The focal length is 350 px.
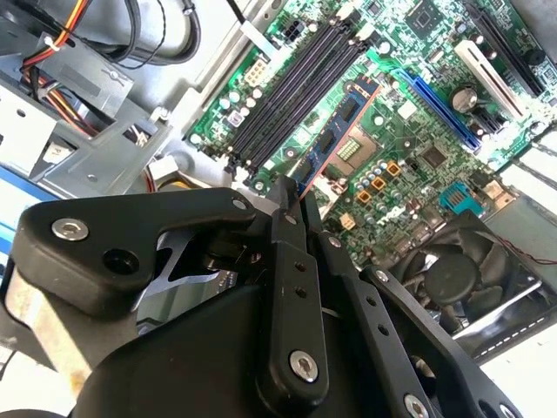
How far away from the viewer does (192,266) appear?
10.6 centimetres

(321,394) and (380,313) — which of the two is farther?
(380,313)

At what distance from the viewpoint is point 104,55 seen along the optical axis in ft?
0.746

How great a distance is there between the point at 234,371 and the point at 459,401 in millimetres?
54

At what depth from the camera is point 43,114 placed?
14.7 centimetres

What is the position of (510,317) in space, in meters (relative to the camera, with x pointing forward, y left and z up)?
(0.227, -0.155, -0.073)

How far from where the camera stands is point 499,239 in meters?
0.250

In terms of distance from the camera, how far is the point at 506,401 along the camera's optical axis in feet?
0.266

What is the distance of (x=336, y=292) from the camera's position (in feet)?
0.319

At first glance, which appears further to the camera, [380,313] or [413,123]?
[413,123]

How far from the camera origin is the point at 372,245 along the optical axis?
365 millimetres

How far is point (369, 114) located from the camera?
29.6 centimetres

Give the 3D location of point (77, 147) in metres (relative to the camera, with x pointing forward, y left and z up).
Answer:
(0.200, 0.118, 0.036)

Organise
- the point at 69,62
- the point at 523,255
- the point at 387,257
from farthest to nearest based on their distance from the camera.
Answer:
1. the point at 387,257
2. the point at 523,255
3. the point at 69,62

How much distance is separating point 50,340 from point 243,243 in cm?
5.8

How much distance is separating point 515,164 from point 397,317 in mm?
294

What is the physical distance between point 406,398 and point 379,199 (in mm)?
287

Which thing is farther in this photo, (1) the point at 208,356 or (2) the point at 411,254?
(2) the point at 411,254

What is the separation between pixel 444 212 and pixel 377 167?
0.284ft

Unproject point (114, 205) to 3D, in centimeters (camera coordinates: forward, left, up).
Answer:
(8.3, 4.0, 0.1)

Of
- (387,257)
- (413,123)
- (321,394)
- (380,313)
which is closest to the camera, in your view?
(321,394)

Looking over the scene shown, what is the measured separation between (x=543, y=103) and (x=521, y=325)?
0.639 feet

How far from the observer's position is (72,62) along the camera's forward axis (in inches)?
9.05
